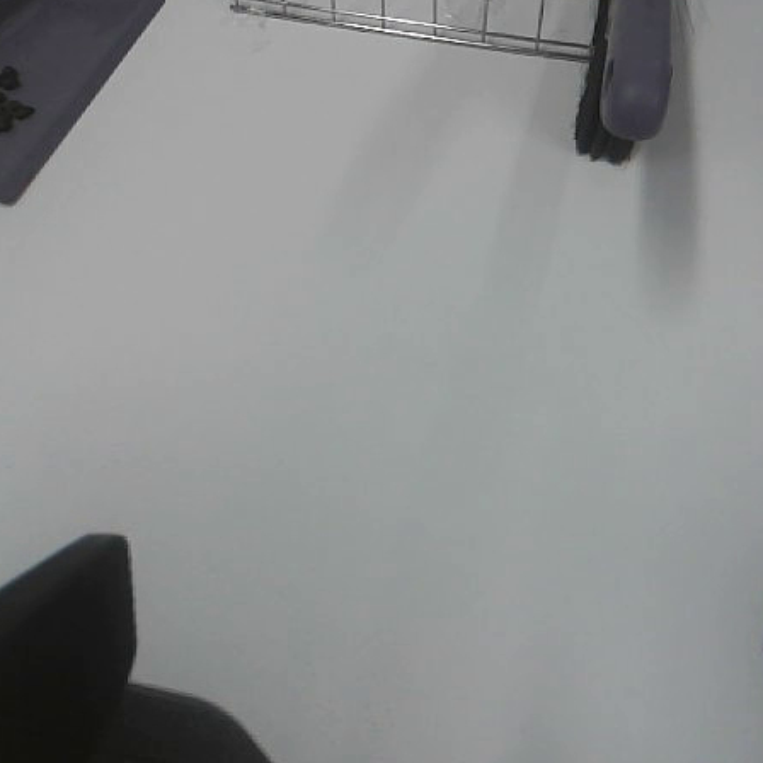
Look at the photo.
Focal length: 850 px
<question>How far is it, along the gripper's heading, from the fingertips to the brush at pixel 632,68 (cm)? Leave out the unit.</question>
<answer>27.7</answer>
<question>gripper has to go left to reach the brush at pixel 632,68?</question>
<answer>No</answer>
